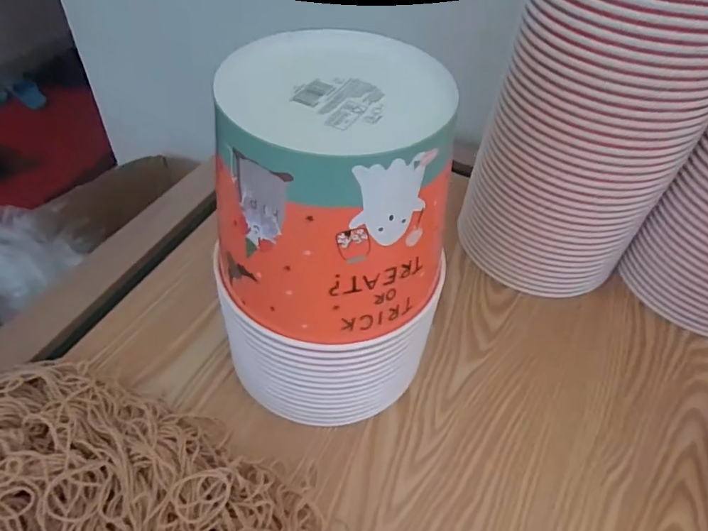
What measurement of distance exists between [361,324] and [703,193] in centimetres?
32.3

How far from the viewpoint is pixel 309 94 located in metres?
0.28

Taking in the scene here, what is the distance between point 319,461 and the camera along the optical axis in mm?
372

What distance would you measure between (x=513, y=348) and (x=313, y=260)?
0.25m

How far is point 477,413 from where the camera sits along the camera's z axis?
1.336 feet

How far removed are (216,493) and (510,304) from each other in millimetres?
304

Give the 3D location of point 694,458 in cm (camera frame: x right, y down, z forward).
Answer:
(26.2, 14.9, 39.3)

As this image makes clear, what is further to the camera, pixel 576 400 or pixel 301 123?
pixel 576 400

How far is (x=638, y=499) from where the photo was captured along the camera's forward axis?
0.37 meters

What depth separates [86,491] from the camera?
319 mm

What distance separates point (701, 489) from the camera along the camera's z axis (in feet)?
1.24

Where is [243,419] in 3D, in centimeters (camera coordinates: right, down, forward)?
(-8.6, 12.0, 39.6)

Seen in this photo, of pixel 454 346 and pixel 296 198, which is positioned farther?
pixel 454 346

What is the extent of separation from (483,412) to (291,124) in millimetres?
277

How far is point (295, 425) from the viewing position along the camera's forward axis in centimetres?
39.6

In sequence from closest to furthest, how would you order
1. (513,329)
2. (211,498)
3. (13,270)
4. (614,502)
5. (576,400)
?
1. (211,498)
2. (614,502)
3. (576,400)
4. (513,329)
5. (13,270)

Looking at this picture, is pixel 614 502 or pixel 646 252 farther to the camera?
pixel 646 252

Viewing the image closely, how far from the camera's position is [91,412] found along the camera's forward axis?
34.5 cm

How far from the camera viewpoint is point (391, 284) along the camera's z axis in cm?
29.4

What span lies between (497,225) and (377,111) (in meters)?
0.27

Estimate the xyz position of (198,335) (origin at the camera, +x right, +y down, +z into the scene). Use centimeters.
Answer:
(-13.6, 6.1, 44.6)

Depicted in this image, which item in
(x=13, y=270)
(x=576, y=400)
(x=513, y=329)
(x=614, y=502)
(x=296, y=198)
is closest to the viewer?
(x=296, y=198)

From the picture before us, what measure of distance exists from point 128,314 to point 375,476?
0.25m
